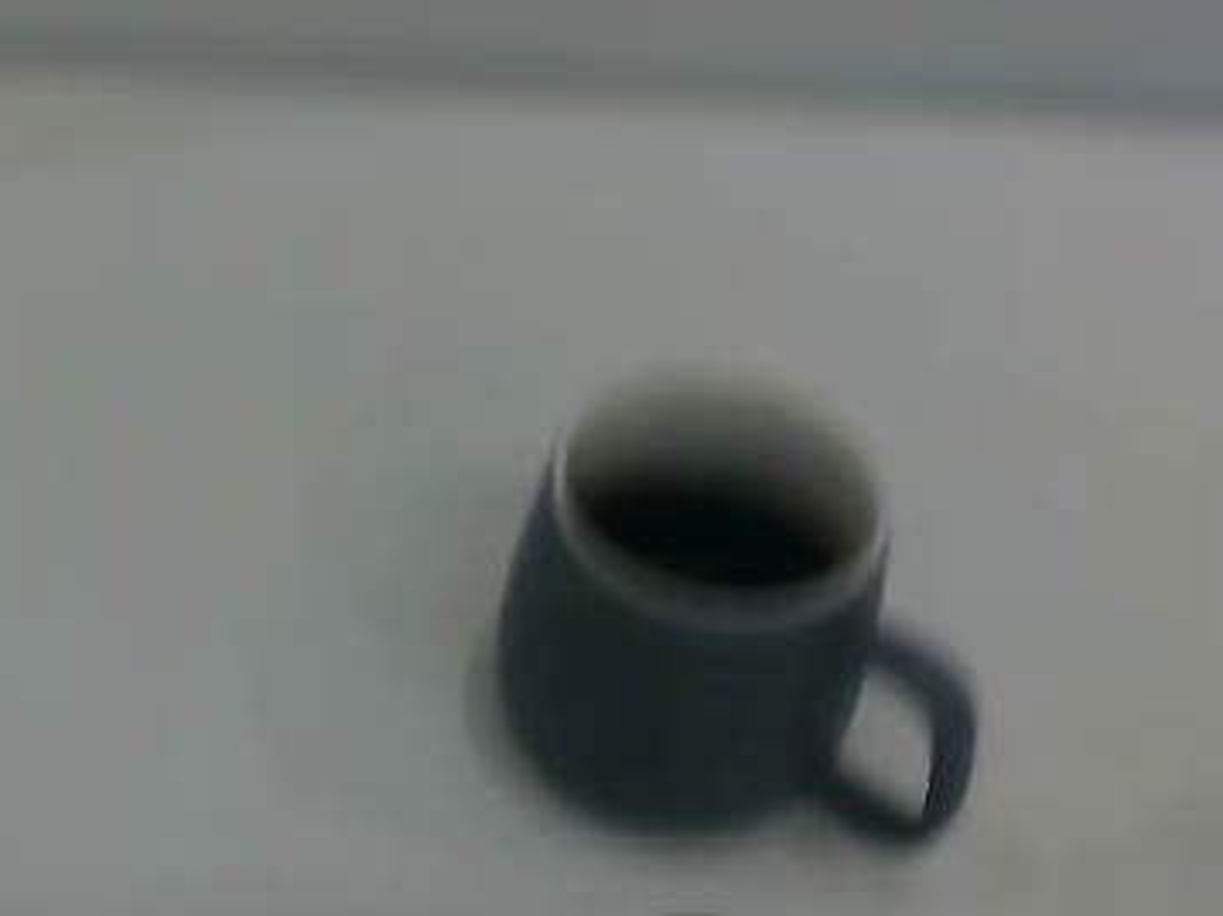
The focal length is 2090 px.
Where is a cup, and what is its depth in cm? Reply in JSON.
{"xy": [705, 616], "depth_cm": 47.2}
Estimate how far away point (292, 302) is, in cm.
67.2
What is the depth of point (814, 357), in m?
0.66
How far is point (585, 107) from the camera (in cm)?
75.2
